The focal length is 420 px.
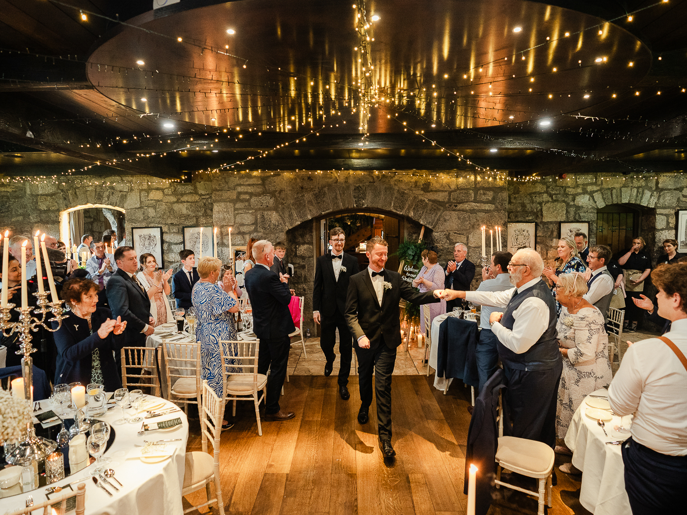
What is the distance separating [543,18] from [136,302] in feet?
13.3

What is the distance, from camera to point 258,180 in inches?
305

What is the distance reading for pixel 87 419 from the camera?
99.3 inches

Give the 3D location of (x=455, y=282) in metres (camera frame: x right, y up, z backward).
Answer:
(1.74, -0.38, -6.51)

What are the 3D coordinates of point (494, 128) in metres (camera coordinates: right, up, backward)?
(2.00, 1.72, -5.54)

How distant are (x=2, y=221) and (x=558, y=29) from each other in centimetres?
1009

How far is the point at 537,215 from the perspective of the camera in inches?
328

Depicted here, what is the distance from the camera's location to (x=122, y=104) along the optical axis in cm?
390

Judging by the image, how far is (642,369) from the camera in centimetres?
173

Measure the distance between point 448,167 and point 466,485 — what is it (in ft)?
17.9

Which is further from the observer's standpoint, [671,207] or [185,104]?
[671,207]

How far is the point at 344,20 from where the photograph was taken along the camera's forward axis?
86.2 inches

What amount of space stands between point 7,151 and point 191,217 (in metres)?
2.88

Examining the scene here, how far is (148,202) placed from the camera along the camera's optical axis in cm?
807

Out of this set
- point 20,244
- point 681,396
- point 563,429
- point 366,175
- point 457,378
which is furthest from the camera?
point 366,175

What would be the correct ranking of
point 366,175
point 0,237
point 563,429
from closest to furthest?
point 0,237, point 563,429, point 366,175

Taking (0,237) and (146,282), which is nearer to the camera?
(0,237)

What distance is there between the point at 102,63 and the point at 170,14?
3.17 ft

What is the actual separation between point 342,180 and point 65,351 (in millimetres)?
5533

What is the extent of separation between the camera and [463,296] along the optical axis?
375 centimetres

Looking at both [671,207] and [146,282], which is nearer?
[146,282]

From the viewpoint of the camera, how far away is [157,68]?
2927mm

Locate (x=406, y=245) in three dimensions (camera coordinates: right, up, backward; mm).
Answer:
(1183, 232, -7939)
